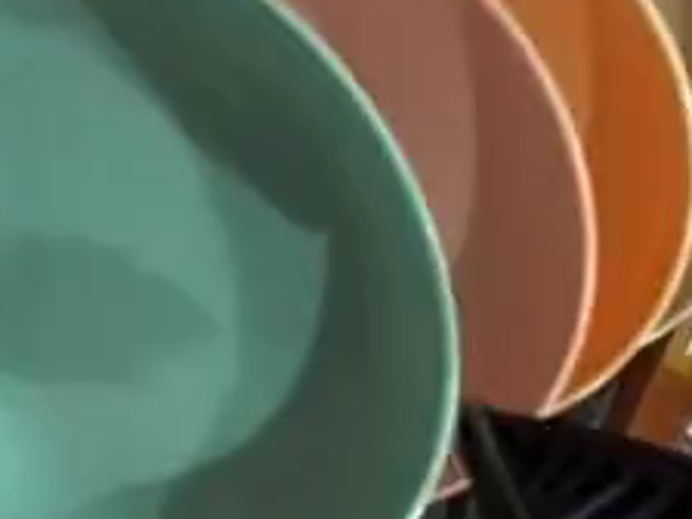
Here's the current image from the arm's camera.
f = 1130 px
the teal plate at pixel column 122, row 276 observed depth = 252 mm
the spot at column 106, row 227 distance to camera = 249 mm
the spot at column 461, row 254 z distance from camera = 292 mm
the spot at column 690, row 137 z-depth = 290 mm
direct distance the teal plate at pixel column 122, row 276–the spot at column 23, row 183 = 31 mm
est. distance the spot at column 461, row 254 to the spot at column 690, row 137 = 61 mm
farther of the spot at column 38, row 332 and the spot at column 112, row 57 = the spot at column 38, row 332
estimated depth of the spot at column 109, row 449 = 264 mm
